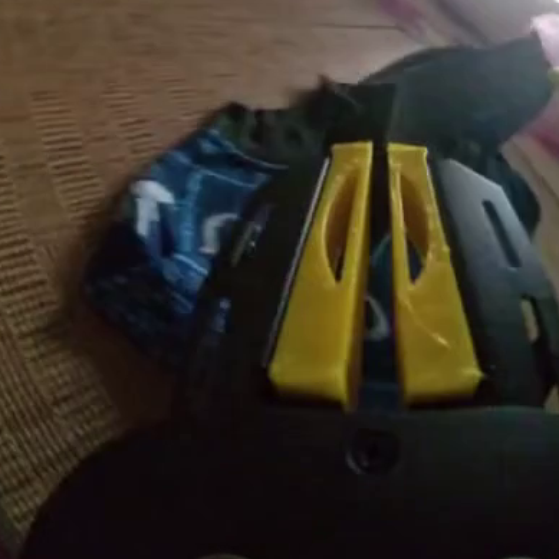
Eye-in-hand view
**Need depth of the surface at (88, 405) from the camera. I need it in millimetres.**
around 274 millimetres

**Need depth of the surface at (290, 134) from the camera. I need it in millimetres.**
around 460 millimetres

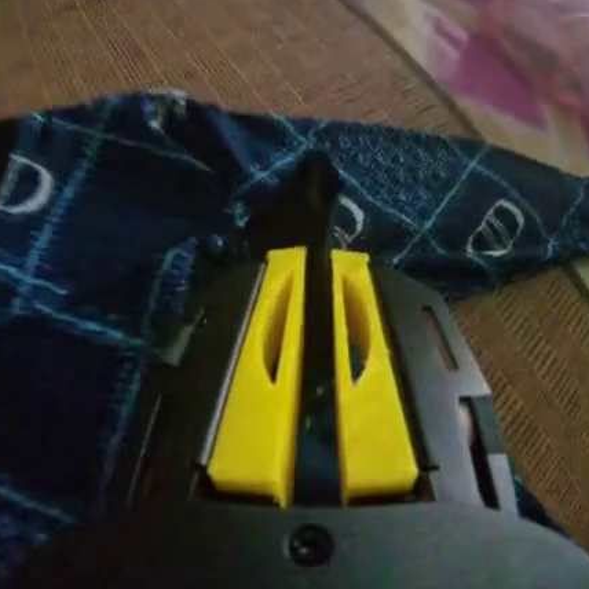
**Need depth of the surface at (560, 397) from the camera. I need it in millimetres.**
around 348 millimetres

**Need depth of the surface at (335, 102) from the camera. I need it in millimetres.**
around 399 millimetres

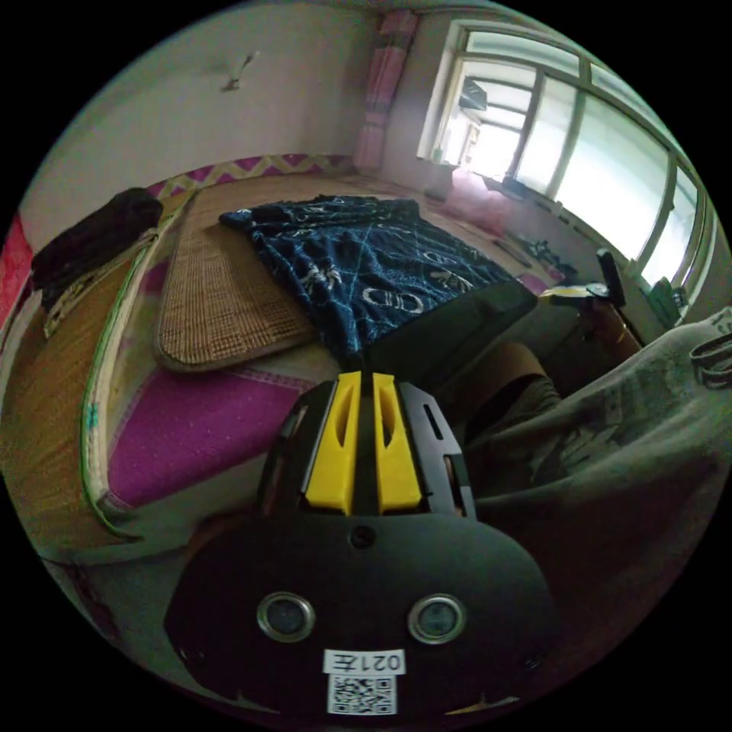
**Need depth of the surface at (309, 369) from the camera. I need it in millimetres.**
around 276 millimetres

**Need depth of the surface at (198, 364) from the camera. I need it in millimetres.**
around 228 millimetres

